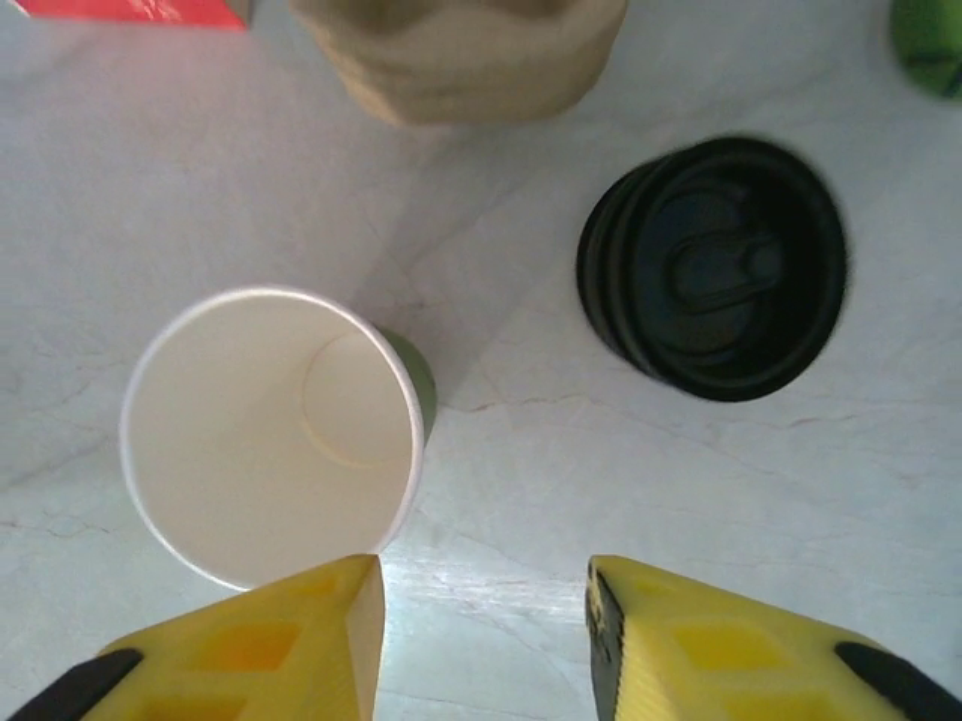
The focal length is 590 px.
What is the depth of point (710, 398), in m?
0.204
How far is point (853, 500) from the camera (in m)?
0.256
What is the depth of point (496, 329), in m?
0.266
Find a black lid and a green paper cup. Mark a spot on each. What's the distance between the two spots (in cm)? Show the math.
Black lid: at (723, 248), depth ≈ 22.4 cm
Green paper cup: at (926, 26), depth ≈ 21.0 cm
Gap in the image plane ≈ 10.1 cm
Depth gap = 22.4 - 21.0 = 1.4 cm
Distance = sqrt(gap in the image plane^2 + depth gap^2) = sqrt(10.1^2 + 1.4^2) = 10.2 cm
